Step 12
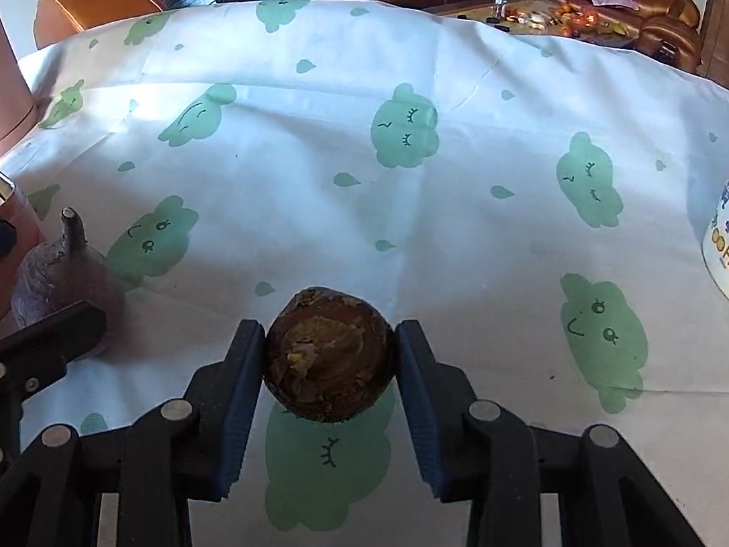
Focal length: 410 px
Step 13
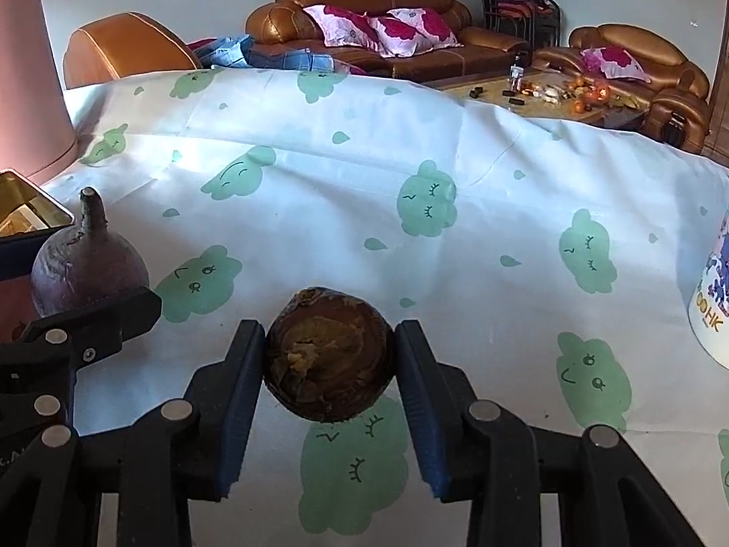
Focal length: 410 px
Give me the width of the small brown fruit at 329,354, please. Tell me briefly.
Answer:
Maybe 3.7 centimetres.
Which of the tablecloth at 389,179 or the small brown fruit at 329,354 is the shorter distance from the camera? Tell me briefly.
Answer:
The small brown fruit, I think.
